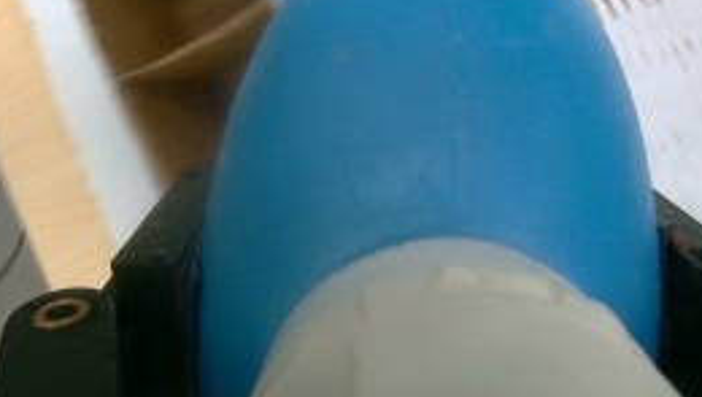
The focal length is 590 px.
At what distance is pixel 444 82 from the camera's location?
6.9 centimetres

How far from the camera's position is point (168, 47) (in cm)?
40.2

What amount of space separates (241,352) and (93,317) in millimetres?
18

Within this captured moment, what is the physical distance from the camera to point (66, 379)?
0.192 ft

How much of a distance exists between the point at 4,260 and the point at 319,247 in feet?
4.295

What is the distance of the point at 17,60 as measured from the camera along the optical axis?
0.482 meters

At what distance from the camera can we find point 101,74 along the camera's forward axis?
473mm

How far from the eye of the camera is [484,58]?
71 mm

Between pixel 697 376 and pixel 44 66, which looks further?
pixel 44 66

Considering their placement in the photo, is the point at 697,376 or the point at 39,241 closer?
the point at 697,376

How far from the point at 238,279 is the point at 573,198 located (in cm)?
4.1

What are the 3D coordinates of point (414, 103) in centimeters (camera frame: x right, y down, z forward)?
(0.7, -1.1, 6.8)

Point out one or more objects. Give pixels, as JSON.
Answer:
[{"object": "pale cap", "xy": [471, 374]}]

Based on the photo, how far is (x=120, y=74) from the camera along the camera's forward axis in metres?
0.311

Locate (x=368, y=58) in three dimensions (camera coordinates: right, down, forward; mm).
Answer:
(2, -17, 70)

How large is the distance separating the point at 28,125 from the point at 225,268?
49.8 cm

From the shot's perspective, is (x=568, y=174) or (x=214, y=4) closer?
(x=568, y=174)

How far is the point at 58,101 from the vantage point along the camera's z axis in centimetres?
48.2
